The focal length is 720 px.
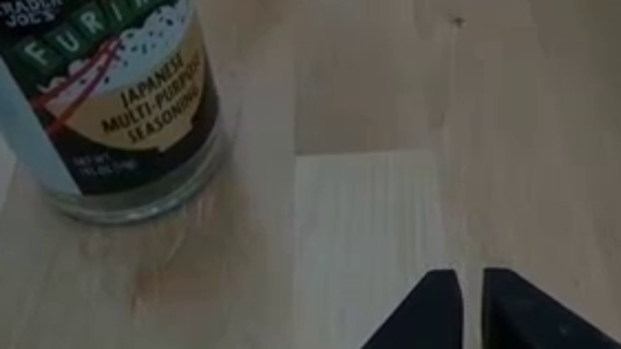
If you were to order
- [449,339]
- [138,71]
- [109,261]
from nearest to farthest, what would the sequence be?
[449,339], [138,71], [109,261]

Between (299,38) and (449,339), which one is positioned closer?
(449,339)

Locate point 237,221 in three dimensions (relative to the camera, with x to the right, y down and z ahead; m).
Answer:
(-0.021, 0.014, 0.218)

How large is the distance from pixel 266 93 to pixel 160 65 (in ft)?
0.210

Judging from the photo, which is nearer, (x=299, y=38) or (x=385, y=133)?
(x=385, y=133)

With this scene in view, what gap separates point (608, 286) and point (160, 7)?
0.461 feet

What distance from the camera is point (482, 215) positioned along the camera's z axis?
21.1 cm

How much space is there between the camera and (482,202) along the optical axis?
0.705ft

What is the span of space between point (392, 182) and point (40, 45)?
0.343 ft

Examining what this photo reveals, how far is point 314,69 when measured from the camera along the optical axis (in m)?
0.254

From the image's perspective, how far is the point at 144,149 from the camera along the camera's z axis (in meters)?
0.202

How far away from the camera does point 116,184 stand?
208 millimetres

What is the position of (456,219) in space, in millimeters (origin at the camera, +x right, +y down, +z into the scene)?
(44, 14, 212)

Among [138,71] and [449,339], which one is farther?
[138,71]

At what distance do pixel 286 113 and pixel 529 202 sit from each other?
8.5cm

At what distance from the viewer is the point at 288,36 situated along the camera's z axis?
0.868 ft

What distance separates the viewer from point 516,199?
8.42 inches

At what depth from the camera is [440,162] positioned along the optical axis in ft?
0.738

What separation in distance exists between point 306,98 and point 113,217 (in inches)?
2.88

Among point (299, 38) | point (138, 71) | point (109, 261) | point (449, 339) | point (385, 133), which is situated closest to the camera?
point (449, 339)

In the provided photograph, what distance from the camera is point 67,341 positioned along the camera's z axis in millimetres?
199

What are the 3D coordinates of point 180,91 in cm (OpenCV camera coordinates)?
(-3.4, -2.2, 19.9)

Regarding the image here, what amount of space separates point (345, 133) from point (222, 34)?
0.066 meters
